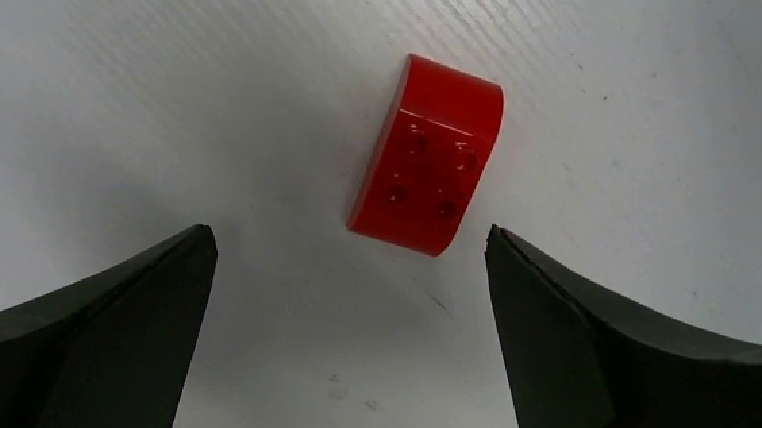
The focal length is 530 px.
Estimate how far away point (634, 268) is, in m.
0.197
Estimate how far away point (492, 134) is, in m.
0.158
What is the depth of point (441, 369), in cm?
20.7
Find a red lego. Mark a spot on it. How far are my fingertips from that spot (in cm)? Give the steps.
Where the fingertips would meet: at (349, 239), depth ~ 14.9 cm
Red lego: at (439, 132), depth ~ 15.6 cm
Forward = object depth - fingertip depth = 15.6 - 14.9 = 0.7 cm
Right of the fingertips ~ 2.6 cm
Down from the fingertips ~ -3.1 cm
Distance = sqrt(forward**2 + right**2 + down**2) = sqrt(0.7**2 + 2.6**2 + (-3.1)**2) = 4.1 cm
